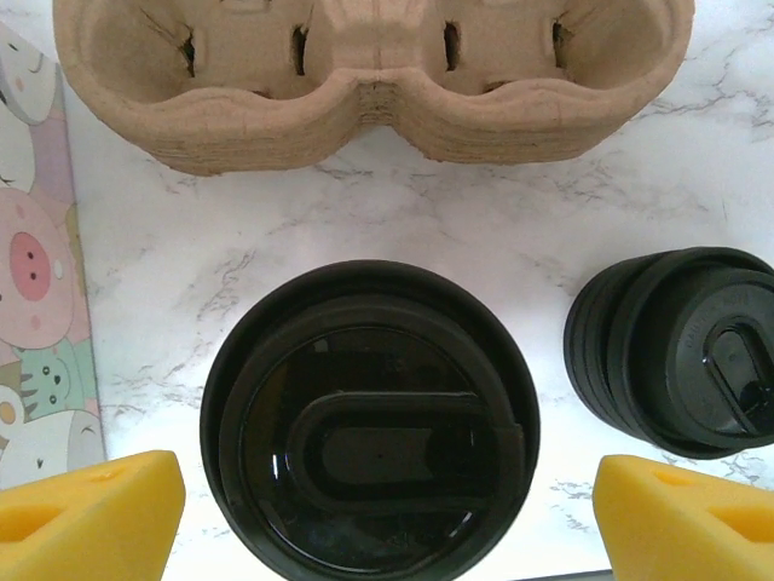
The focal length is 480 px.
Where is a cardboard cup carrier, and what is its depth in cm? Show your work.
Location: (362, 73)
Edge pixels: (73, 87), (665, 87)
Apparent size = 665 - 73 = 592 px
Real size ≈ 19.6 cm
Distance = focal length · real size / apparent size = 480 · 19.6 / 592 = 15.9 cm
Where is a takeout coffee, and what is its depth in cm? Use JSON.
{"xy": [368, 424], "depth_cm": 11.5}
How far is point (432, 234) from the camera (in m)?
0.238
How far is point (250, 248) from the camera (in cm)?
23.7
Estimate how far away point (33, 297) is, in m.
0.201
